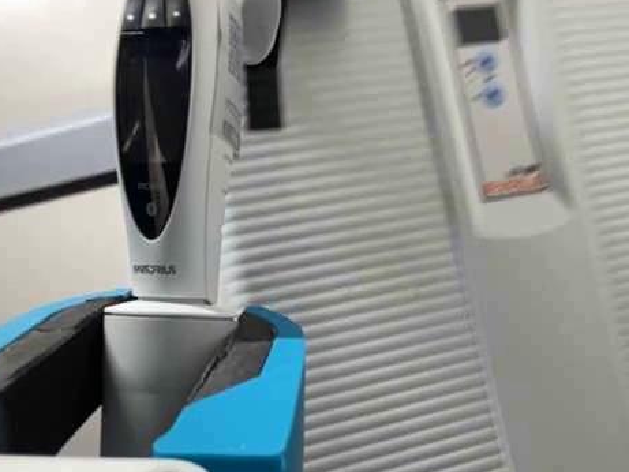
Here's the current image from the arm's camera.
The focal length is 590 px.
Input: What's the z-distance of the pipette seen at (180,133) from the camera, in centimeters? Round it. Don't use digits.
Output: Twelve centimetres
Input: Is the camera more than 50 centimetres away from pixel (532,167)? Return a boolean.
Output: False
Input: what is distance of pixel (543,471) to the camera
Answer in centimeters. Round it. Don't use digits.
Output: Thirty centimetres
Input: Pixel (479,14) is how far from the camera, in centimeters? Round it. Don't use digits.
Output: Thirty-three centimetres
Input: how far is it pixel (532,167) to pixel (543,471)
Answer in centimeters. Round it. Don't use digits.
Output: Sixteen centimetres
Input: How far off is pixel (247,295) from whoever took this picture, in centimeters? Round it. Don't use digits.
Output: Thirty-one centimetres
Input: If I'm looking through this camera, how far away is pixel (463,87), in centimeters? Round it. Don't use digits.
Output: Thirty-two centimetres
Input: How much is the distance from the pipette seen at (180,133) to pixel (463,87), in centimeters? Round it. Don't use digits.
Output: Twenty-three centimetres
